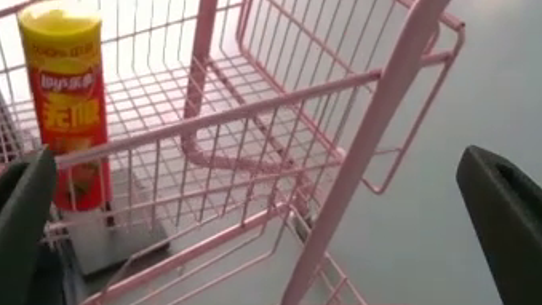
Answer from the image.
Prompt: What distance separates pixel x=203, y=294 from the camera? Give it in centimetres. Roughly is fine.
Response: Around 114cm

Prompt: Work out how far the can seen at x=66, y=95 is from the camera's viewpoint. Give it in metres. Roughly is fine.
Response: Around 0.46m

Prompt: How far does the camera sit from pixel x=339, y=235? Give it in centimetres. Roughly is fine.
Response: Around 129cm

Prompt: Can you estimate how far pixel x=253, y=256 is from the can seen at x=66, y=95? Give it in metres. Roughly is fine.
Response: Around 0.83m

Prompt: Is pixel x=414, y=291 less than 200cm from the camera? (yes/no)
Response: Yes

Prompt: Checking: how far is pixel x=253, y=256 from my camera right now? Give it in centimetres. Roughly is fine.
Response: Around 122cm

